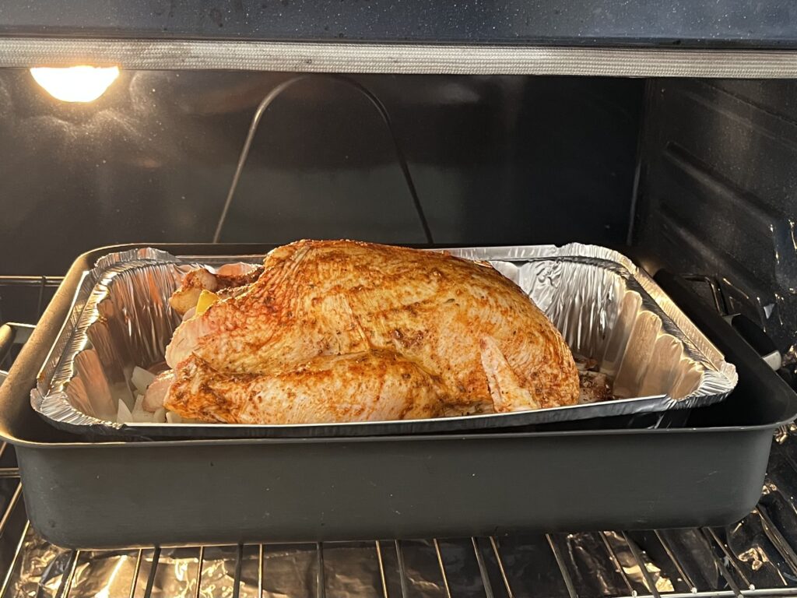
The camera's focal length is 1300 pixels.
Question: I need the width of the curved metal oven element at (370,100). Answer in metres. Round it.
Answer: Around 0.14 metres, I'd say.

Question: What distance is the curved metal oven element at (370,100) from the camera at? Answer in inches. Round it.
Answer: The depth is 35 inches.

